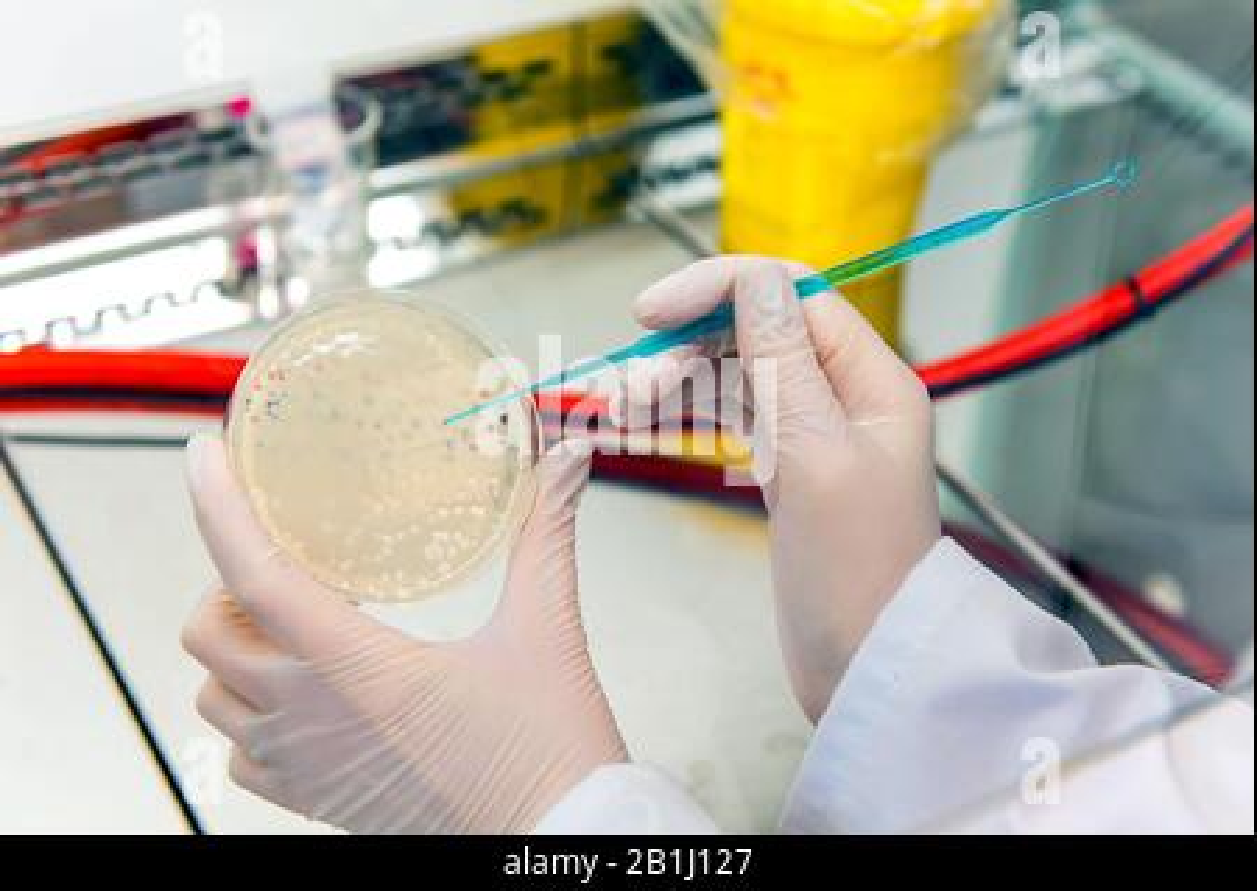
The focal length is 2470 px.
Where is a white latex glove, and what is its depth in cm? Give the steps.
Location: (814, 448)
Endpoints: (741, 258), (870, 627)
Apparent span = sqrt((870 - 741)^2 + (627 - 258)^2) = 391 px
Actual span ≈ 10.9 cm
Distance from the camera = focal length * actual span / apparent span = 2470 * 10.9 / 391 = 68.9 cm
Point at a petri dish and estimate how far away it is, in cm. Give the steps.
Location: (381, 445)
Endpoints: (277, 328), (484, 562)
Apparent span = sqrt((484 - 277)^2 + (562 - 328)^2) = 312 px
Actual span ≈ 8.3 cm
Distance from the camera = focal length * actual span / apparent span = 2470 * 8.3 / 312 = 65.7 cm
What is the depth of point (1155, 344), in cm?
95.3
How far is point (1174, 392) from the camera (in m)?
0.974
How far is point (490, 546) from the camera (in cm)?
66.3
